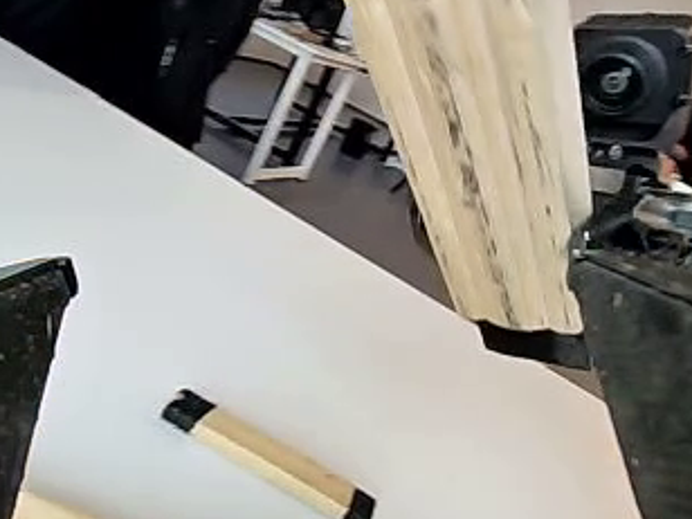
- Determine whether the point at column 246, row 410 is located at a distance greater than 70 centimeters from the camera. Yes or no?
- no
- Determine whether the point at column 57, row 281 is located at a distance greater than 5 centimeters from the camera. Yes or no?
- yes
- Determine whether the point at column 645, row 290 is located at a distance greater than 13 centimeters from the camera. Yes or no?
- no
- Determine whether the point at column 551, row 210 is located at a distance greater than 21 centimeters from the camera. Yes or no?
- no
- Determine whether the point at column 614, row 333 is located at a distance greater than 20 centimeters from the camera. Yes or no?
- no
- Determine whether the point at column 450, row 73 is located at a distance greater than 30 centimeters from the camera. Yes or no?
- no
